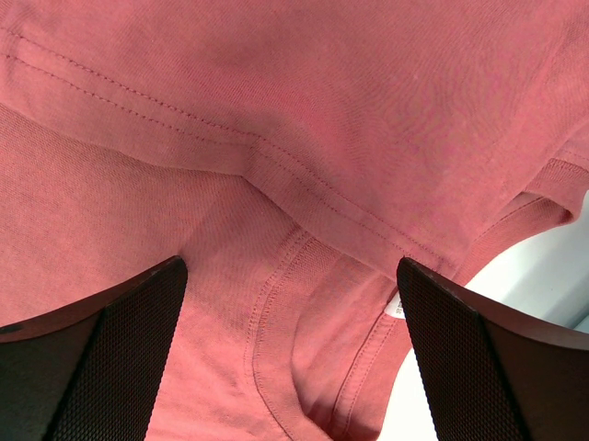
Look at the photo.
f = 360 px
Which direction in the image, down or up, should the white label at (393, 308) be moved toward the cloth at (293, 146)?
Up

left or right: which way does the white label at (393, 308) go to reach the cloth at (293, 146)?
Left

